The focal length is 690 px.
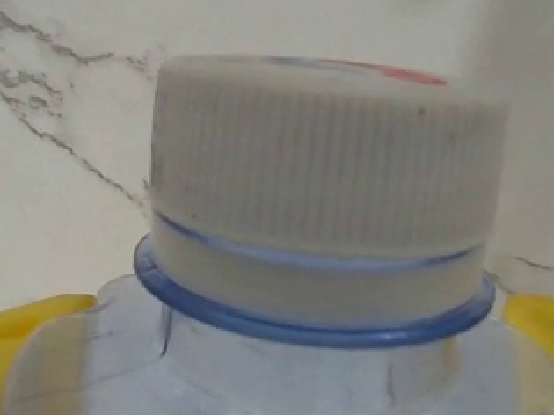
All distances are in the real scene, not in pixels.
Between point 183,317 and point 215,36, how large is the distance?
4.9 cm

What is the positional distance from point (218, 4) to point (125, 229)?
41 millimetres

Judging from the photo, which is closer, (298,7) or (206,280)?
(206,280)

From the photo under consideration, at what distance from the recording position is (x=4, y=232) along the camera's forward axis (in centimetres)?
12.1

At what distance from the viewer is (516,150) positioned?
0.370 feet

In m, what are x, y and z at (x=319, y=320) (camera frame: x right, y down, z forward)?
(0.005, 0.013, 0.080)

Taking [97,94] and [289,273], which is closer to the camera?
[289,273]

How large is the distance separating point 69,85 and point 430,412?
0.251 feet

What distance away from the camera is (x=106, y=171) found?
0.386 feet

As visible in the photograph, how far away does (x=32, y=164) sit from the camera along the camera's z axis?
0.118 meters

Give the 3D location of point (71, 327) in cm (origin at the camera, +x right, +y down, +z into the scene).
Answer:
(-2.5, 1.4, 8.6)

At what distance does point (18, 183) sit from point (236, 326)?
58mm

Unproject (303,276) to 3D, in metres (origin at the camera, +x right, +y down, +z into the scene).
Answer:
(0.003, 0.008, 0.081)

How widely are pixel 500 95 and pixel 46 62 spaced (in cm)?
7.6

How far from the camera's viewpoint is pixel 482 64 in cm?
11.0

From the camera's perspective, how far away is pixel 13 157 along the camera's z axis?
0.118 meters

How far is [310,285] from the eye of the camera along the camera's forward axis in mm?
81

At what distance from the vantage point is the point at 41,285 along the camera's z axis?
123 millimetres

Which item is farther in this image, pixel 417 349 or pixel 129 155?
pixel 129 155

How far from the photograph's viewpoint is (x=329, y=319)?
0.080 meters
